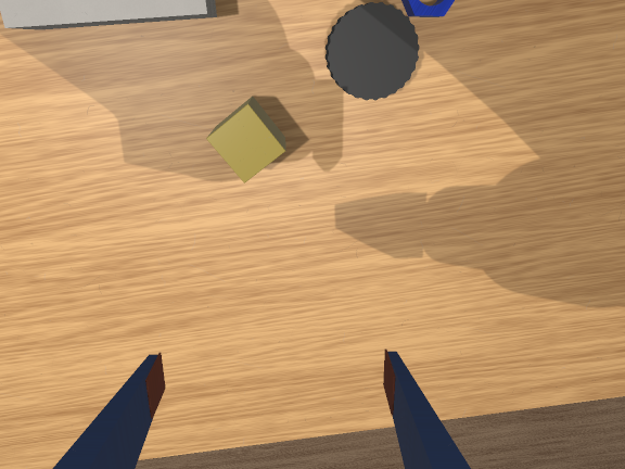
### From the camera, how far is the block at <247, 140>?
288 mm

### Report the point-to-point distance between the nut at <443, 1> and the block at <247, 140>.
147 mm

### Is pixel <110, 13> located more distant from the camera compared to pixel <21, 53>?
no

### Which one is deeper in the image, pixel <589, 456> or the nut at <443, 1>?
pixel <589, 456>

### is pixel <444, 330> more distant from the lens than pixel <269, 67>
yes

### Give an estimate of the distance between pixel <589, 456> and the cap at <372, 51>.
1965 mm

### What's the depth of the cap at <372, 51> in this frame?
297 mm

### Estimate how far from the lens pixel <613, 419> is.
1683 mm

